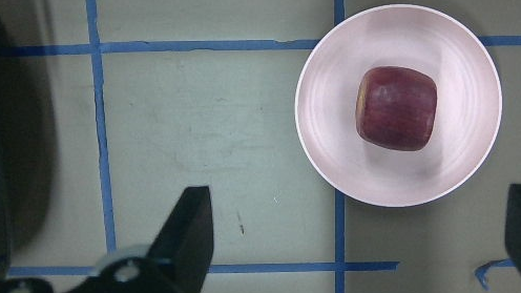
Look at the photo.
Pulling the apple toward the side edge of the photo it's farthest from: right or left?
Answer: left
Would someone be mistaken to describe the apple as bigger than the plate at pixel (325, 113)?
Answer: yes
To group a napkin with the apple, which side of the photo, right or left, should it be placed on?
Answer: right
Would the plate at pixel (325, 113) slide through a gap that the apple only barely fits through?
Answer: no
